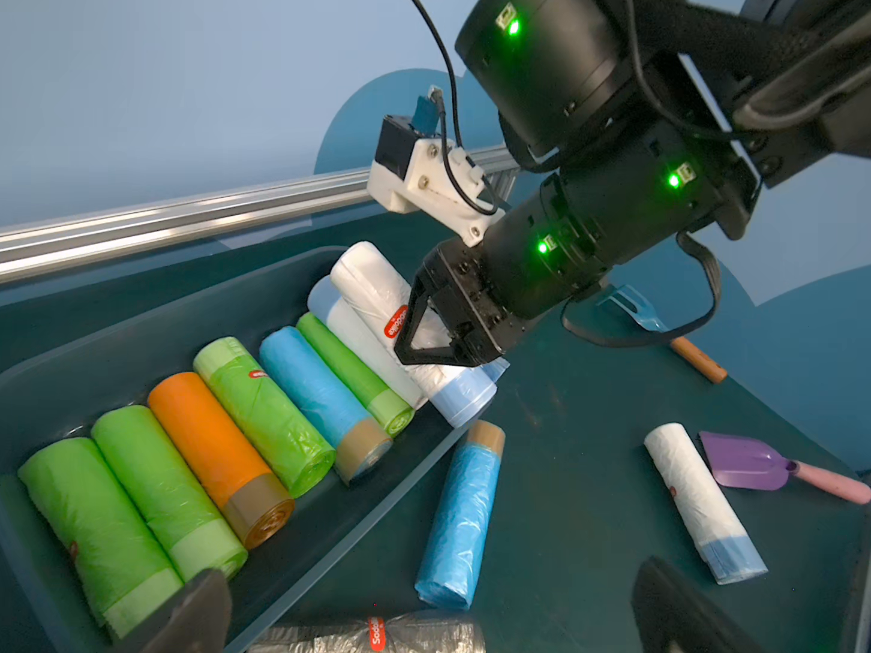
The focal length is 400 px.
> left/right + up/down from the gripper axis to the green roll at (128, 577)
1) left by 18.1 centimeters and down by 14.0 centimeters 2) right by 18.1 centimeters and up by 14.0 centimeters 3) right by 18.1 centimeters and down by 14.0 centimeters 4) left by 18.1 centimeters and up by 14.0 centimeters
1)
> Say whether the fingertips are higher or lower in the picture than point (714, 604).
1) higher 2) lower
1)
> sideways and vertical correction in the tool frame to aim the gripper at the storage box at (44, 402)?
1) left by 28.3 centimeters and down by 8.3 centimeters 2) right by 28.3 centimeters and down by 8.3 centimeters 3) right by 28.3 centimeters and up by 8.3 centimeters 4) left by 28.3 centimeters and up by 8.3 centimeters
1)
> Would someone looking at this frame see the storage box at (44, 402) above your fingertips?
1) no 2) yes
2)
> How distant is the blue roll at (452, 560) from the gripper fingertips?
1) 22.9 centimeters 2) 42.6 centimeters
1)
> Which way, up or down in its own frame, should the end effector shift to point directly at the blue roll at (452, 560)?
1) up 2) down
2)
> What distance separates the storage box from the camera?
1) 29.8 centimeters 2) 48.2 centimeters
1)
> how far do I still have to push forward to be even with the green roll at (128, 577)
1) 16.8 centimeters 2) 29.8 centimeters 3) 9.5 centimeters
3)
